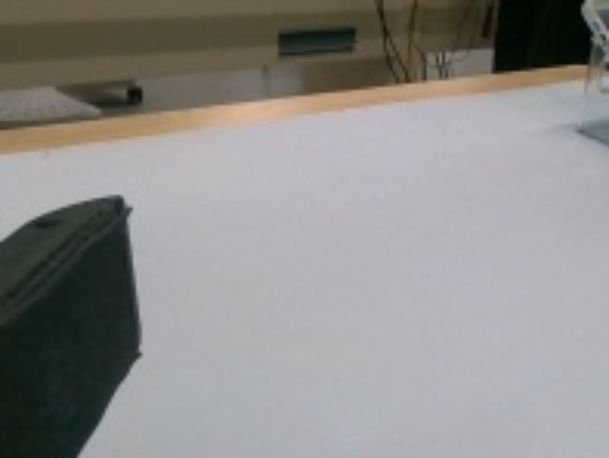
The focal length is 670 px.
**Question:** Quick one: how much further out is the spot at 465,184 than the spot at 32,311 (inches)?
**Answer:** 13.2

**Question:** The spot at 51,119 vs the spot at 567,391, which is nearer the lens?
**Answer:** spot at 567,391

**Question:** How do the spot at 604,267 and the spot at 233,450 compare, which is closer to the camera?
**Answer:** spot at 233,450

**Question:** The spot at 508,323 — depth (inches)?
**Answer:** 11.2

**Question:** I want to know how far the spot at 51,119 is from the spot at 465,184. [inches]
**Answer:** 64.2

